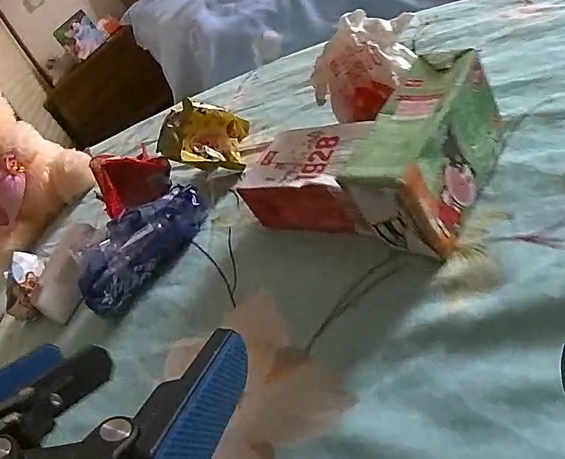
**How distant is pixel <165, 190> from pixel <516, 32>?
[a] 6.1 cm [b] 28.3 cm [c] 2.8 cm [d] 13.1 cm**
b

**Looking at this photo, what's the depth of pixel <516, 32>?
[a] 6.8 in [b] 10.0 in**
b

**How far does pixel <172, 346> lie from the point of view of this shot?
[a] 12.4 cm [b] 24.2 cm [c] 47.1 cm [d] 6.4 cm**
b

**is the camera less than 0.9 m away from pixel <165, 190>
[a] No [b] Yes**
b

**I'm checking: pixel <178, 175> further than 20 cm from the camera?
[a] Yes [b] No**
a

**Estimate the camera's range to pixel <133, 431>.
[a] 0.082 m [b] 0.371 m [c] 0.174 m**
a

